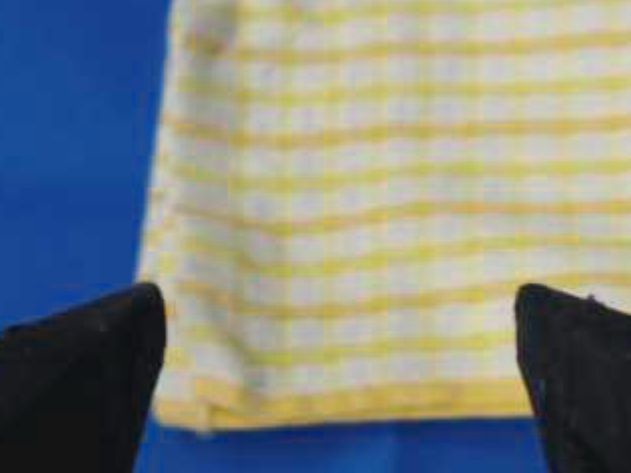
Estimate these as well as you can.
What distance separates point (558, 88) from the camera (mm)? approx. 355 mm
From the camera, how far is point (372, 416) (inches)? approx. 13 in
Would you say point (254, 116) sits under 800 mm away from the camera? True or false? true
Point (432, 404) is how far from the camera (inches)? approx. 13 in
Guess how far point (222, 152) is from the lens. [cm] approx. 36 cm
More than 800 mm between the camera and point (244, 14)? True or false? false
